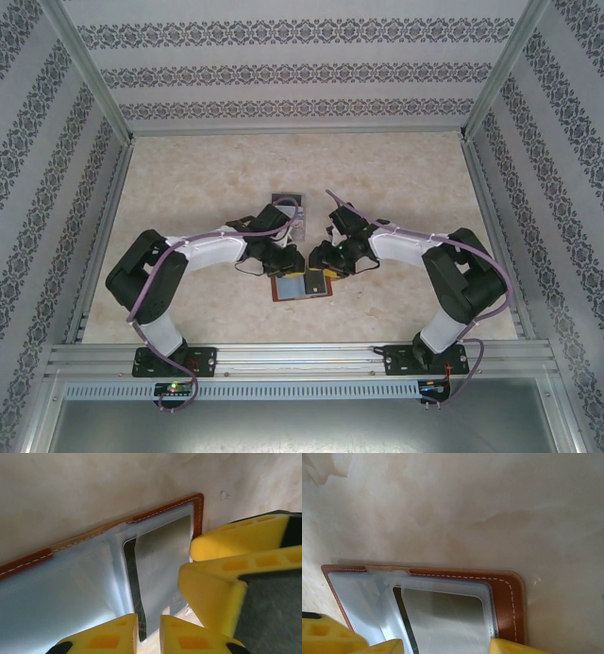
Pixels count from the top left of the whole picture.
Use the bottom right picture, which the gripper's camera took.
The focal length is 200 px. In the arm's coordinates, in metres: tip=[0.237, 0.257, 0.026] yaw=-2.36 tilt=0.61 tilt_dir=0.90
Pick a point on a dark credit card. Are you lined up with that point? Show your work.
Dark credit card: pixel (408, 632)
Where the gripper would land, going straight down: (461, 631)
Error right in the picture ≈ -0.038 m
Error up in the picture ≈ -0.021 m
Picture right, in the arm's axes = (cos(yaw), sin(yaw)) = (cos(-2.36), sin(-2.36)) = (-0.710, -0.704)
Picture up, in the arm's axes = (-sin(yaw), cos(yaw)) = (0.704, -0.710)
Move = error right · picture right + error up · picture up = -0.038 · (-0.710, -0.704) + (-0.021) · (0.704, -0.710) = (0.012, 0.042) m
New position = tip + move = (0.237, 0.257) + (0.012, 0.042) = (0.249, 0.299) m
Length of the move = √(0.012² + 0.042²) = 0.044 m
Lined up (within 0.02 m)? 0.044 ≥ 0.02, so no
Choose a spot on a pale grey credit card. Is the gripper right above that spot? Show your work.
Pale grey credit card: pixel (446, 622)
Where the gripper would land, going straight down: (461, 631)
Error right in the picture ≈ -0.009 m
Error up in the picture ≈ 0.002 m
Picture right, in the arm's axes = (cos(yaw), sin(yaw)) = (cos(-2.36), sin(-2.36)) = (-0.710, -0.704)
Picture up, in the arm's axes = (-sin(yaw), cos(yaw)) = (0.704, -0.710)
Move = error right · picture right + error up · picture up = -0.009 · (-0.710, -0.704) + 0.002 · (0.704, -0.710) = (0.008, 0.005) m
New position = tip + move = (0.237, 0.257) + (0.008, 0.005) = (0.245, 0.262) m
Length of the move = √(0.008² + 0.005²) = 0.009 m
Lined up (within 0.02 m)? 0.009 < 0.02, so yes
